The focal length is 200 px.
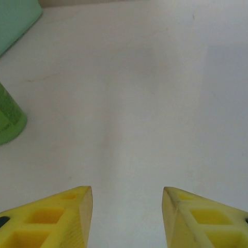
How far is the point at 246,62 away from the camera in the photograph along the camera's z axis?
8.70 inches

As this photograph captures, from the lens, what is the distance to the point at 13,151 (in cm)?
19.7

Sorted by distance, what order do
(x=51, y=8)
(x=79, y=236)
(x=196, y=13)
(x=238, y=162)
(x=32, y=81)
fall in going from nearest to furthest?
1. (x=79, y=236)
2. (x=238, y=162)
3. (x=32, y=81)
4. (x=196, y=13)
5. (x=51, y=8)

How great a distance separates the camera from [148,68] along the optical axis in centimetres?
24.2

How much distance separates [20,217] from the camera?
6.4 cm

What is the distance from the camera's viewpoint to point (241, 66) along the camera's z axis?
0.218 m

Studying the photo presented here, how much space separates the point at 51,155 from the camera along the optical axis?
7.33 inches

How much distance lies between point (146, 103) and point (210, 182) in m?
0.097

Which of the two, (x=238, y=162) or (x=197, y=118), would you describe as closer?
(x=238, y=162)

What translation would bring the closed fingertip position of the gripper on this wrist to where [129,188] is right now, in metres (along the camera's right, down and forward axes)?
(0.002, 0.016, 0.061)

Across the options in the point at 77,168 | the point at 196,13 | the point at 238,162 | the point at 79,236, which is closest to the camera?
the point at 79,236

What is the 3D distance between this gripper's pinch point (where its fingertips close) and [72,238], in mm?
35

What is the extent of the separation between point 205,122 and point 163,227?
0.316 ft

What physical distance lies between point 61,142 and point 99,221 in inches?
3.28

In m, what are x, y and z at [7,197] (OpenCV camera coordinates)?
(-0.096, 0.061, 0.167)

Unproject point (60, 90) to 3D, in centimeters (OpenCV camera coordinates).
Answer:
(-7.6, -4.1, 24.4)

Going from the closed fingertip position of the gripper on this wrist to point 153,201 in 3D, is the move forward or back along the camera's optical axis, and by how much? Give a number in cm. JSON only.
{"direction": "forward", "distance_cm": 5.2}

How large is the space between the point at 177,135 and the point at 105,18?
0.872 ft

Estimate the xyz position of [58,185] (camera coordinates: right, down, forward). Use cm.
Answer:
(-5.4, 5.1, 16.7)

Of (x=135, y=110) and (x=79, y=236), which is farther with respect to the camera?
(x=135, y=110)

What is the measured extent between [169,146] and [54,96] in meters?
0.146

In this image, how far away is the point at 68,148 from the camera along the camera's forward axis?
7.42 inches

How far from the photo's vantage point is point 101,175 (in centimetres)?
16.6

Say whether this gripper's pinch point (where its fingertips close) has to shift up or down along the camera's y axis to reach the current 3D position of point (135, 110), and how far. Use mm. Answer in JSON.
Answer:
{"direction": "up", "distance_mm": 47}

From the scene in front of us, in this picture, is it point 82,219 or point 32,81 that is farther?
point 32,81

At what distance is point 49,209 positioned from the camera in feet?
0.235

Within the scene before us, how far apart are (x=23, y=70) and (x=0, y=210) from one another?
19.5cm
